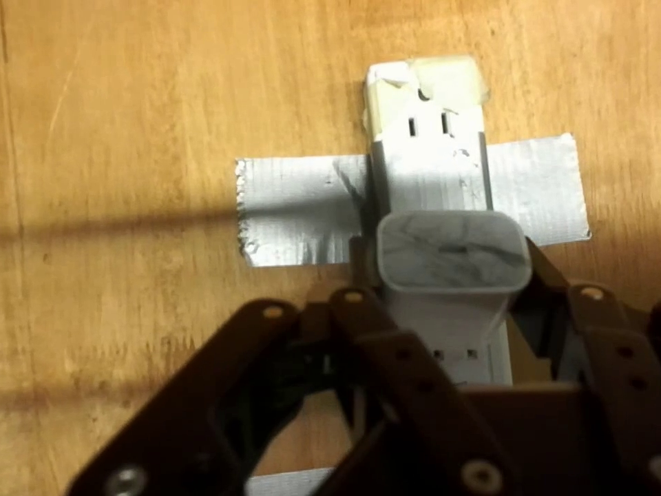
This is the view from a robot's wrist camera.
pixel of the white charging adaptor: x=453, y=249
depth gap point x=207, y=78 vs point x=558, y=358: 0.108 m
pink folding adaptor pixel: Not in the image
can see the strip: Yep
